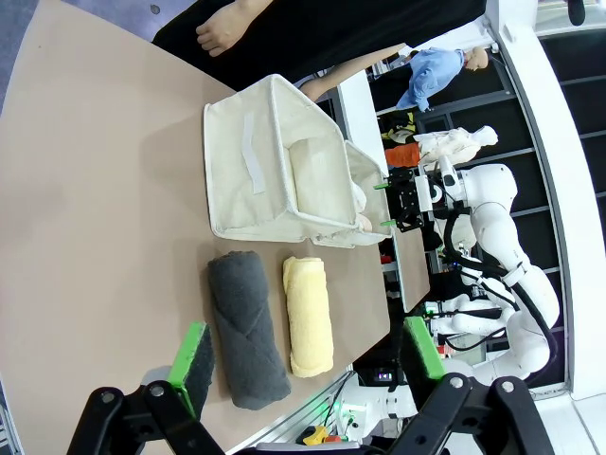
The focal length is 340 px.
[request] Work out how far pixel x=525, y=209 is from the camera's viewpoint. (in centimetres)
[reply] 381.3 cm
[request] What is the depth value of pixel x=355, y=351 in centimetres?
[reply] 87.3 cm
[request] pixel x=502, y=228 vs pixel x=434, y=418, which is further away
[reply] Pixel x=502, y=228
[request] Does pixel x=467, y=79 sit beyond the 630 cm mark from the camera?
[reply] No
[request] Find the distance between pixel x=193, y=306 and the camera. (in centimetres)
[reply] 42.4 cm
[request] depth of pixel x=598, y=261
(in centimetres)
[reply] 301.8 cm
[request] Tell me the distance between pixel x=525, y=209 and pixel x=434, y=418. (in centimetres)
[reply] 471.3 cm
